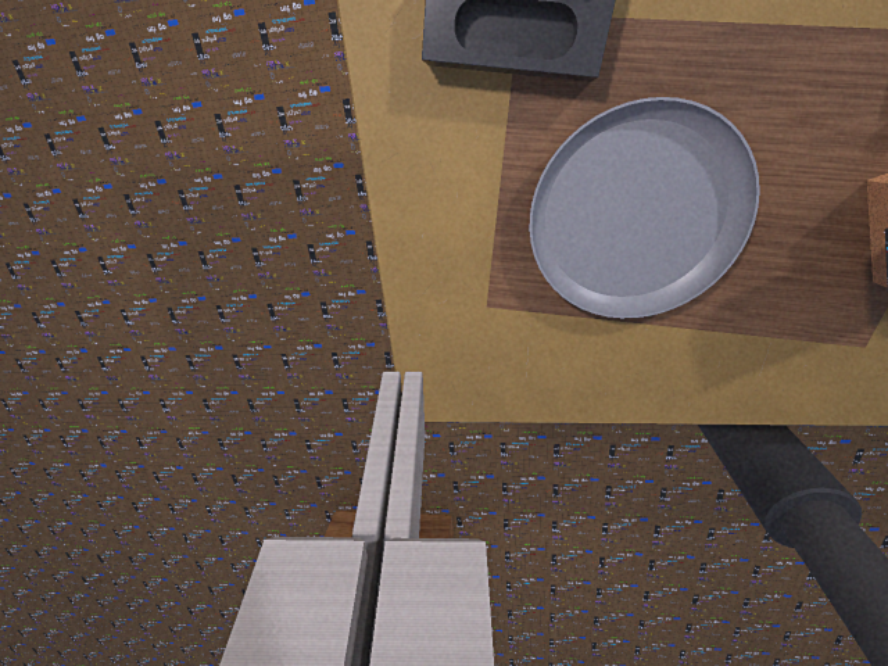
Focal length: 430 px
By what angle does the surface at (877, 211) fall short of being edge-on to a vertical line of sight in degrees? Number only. 0
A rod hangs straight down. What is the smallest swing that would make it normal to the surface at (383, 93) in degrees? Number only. 0
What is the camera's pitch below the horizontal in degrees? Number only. 64
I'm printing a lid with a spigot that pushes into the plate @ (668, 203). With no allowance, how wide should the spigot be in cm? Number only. 17
